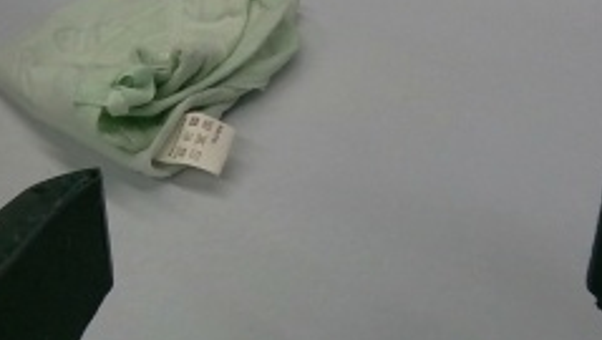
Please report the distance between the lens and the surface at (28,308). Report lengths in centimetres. 7.0 cm
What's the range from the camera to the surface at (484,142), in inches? 7.9 in
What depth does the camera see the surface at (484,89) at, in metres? 0.225 m
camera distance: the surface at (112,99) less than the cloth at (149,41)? yes
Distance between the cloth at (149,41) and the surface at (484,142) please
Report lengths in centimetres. 14.0 cm
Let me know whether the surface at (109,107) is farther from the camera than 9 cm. yes
